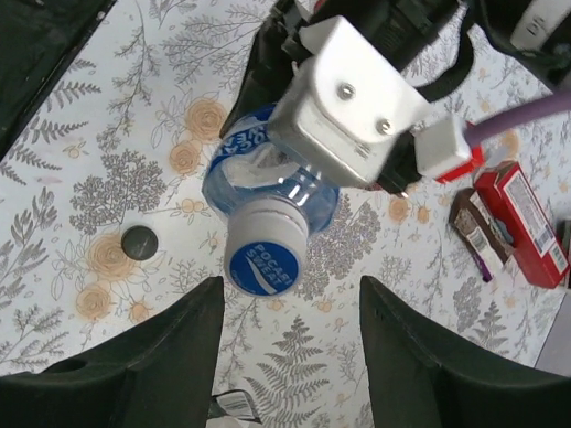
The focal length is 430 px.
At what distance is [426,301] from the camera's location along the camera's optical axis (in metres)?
0.528

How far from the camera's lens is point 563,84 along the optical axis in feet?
0.597

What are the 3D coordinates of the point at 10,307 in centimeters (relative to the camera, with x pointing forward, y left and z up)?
(34.2, 21.8, -7.4)

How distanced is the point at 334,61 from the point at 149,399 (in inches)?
4.71

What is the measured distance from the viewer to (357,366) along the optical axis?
0.488 meters

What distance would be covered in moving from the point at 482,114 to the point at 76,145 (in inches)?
18.57

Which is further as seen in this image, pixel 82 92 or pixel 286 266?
pixel 82 92

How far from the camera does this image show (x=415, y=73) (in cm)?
50.2

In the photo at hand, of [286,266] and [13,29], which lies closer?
[286,266]

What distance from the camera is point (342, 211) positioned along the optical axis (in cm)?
46.9

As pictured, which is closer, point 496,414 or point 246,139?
point 496,414

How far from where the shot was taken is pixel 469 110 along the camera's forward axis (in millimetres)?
543

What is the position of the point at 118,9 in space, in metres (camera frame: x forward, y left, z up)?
(0.367, 0.139, 0.170)

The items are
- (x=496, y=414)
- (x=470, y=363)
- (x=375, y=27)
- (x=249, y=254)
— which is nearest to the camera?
(x=496, y=414)

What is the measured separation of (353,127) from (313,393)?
385 mm

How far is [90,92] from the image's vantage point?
0.361 m

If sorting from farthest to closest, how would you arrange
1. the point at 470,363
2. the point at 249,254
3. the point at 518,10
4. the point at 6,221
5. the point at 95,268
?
the point at 95,268, the point at 6,221, the point at 518,10, the point at 249,254, the point at 470,363

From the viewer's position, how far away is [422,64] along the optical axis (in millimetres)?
507

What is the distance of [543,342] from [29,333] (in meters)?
0.671

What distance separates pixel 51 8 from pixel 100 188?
14.5 cm

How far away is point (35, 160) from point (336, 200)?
270 millimetres

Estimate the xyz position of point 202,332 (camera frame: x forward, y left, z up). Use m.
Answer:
(0.113, 0.022, -0.031)

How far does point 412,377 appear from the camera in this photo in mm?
80
